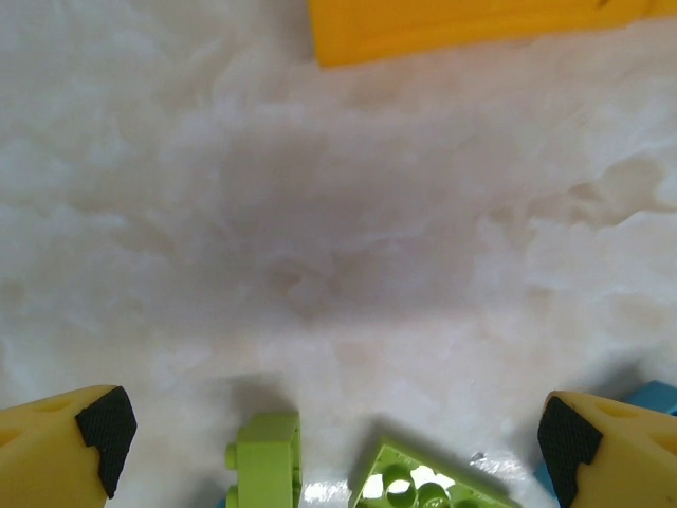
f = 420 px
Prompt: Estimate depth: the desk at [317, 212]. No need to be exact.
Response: 18cm.

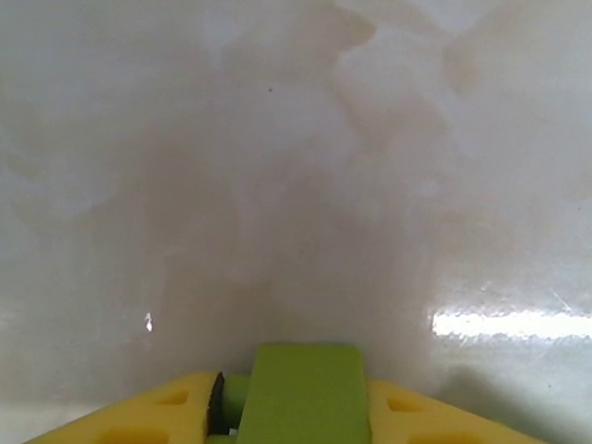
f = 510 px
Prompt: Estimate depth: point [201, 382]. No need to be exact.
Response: 9cm.

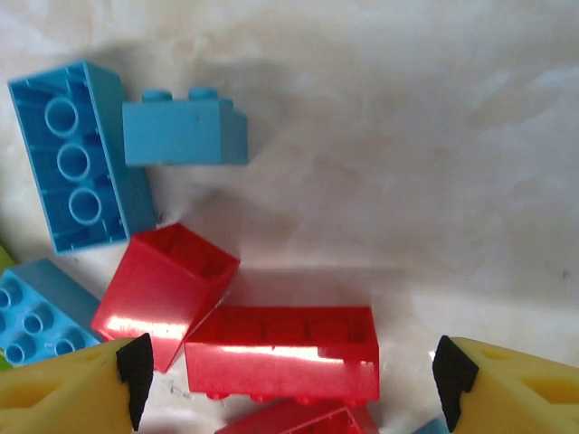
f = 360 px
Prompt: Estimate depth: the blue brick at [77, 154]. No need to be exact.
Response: 13cm.

